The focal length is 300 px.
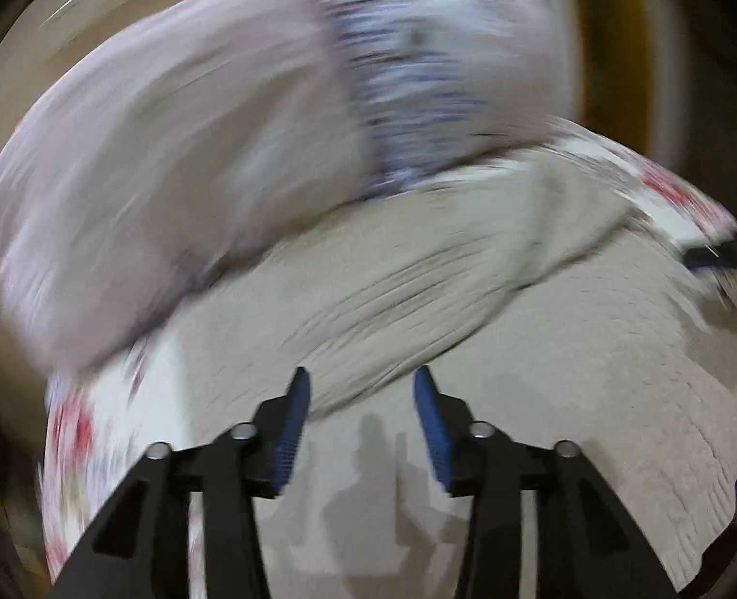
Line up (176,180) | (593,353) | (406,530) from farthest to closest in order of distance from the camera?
(176,180) → (593,353) → (406,530)

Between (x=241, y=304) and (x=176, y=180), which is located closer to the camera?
(x=176, y=180)

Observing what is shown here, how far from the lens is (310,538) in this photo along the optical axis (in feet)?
0.423

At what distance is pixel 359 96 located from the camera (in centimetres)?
28.3

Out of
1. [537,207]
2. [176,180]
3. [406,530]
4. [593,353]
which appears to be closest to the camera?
[406,530]

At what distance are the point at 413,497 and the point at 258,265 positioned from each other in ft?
0.931

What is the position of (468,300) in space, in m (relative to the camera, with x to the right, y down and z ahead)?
(0.078, 0.001, 0.225)

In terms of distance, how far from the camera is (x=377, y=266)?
27.5 cm

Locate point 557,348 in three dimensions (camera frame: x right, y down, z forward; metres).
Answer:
(0.137, 0.035, 0.182)

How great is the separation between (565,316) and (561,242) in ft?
0.285

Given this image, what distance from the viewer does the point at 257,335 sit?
0.253m

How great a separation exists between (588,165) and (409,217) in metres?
0.352

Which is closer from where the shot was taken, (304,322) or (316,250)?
(304,322)

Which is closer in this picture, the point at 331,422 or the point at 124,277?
the point at 331,422

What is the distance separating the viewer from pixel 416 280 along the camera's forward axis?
0.252 m

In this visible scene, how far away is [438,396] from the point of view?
0.098 metres

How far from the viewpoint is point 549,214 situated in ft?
0.888

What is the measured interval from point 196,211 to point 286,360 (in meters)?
0.178

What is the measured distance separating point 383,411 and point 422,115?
0.354 metres

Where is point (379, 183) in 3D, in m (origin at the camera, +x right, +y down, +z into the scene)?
(0.014, -0.149, 0.363)

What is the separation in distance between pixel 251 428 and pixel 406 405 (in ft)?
0.408

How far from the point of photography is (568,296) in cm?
20.8

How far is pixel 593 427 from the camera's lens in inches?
5.34
